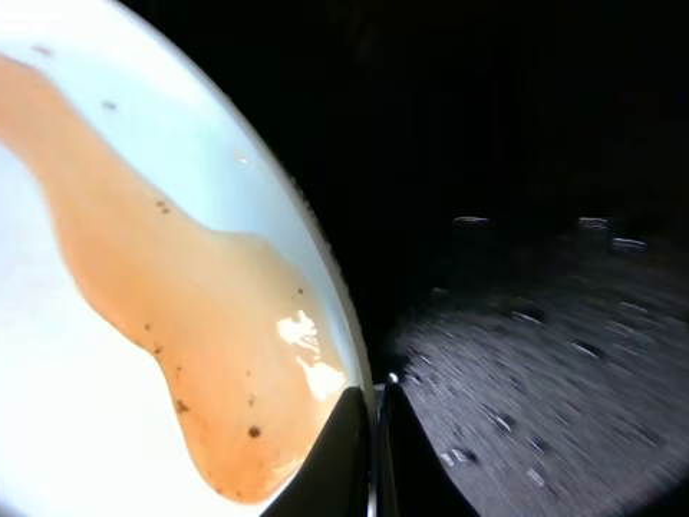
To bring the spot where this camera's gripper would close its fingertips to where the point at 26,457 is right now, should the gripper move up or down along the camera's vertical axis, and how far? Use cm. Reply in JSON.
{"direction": "down", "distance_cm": 3.1}

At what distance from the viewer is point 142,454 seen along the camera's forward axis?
14.3 cm

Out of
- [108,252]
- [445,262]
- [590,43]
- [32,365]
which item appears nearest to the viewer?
[590,43]

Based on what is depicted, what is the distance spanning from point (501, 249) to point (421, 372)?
3.7 cm

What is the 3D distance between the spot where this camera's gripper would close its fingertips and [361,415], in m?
0.017

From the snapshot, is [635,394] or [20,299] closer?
[635,394]

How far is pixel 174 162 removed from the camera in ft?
0.360

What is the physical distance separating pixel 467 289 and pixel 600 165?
36 millimetres

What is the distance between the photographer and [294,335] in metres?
0.115

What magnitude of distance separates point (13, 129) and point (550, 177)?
128 millimetres

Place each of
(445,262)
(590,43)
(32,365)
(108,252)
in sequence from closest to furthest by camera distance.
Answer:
(590,43)
(445,262)
(108,252)
(32,365)

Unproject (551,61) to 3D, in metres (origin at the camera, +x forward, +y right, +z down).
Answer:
(0.082, 0.038, -0.036)

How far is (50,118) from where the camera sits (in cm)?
11.5

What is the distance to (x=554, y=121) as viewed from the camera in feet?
0.281

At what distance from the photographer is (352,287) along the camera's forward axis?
10.9 centimetres

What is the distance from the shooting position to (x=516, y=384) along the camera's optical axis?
0.106m

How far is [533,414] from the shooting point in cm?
10.8

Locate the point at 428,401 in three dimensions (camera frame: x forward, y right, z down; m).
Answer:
(0.115, 0.021, 0.035)

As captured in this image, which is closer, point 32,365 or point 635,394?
point 635,394

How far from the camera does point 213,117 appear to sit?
10.3 centimetres

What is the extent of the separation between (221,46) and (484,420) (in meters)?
0.104

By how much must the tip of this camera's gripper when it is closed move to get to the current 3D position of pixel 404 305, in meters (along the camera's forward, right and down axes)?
(0.012, 0.009, -0.024)

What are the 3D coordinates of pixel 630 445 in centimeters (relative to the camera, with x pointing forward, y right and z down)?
(10.4, 6.6, 4.3)

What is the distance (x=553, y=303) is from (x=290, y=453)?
0.255 ft

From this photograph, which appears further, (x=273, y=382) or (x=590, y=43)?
(x=273, y=382)

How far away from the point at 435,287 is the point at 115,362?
9.4cm

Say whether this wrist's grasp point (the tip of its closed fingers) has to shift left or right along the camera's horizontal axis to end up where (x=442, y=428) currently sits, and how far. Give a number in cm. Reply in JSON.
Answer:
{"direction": "right", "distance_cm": 2.0}
